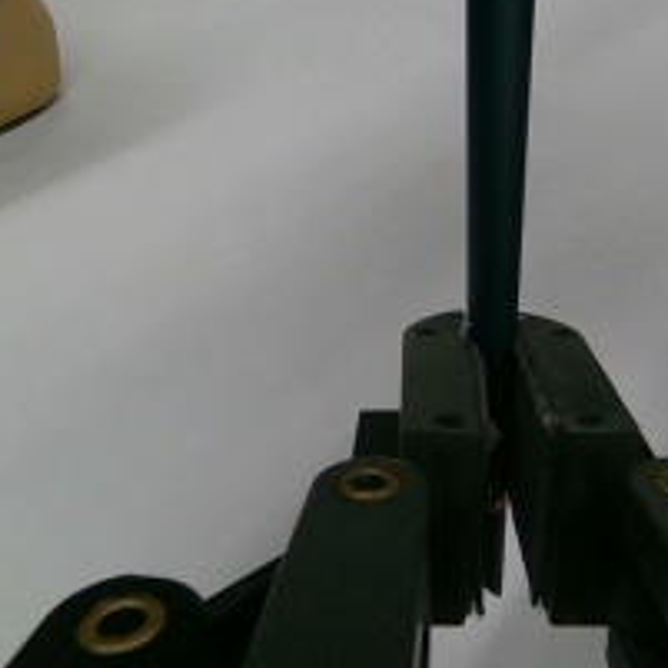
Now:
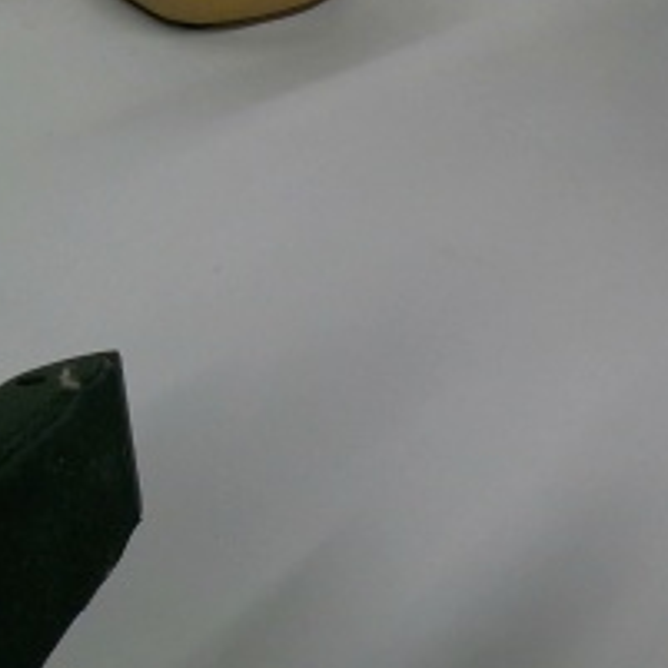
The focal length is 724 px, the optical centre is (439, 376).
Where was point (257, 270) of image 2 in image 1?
out of view
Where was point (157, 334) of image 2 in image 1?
out of view
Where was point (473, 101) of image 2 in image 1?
[186, 199]
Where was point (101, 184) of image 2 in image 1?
out of view
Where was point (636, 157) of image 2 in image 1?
[372, 230]
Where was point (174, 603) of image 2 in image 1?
out of view
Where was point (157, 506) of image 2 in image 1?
out of view
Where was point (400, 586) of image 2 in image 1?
out of view
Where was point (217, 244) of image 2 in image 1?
out of view
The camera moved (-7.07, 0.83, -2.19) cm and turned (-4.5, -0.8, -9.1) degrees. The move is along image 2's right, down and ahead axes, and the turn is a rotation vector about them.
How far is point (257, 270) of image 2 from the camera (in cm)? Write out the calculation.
Same point in image 1: out of view, so can't triangulate
Depth ~ 16.8 cm
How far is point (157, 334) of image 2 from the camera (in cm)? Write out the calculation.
Same point in image 1: out of view, so can't triangulate
Depth ~ 15.2 cm
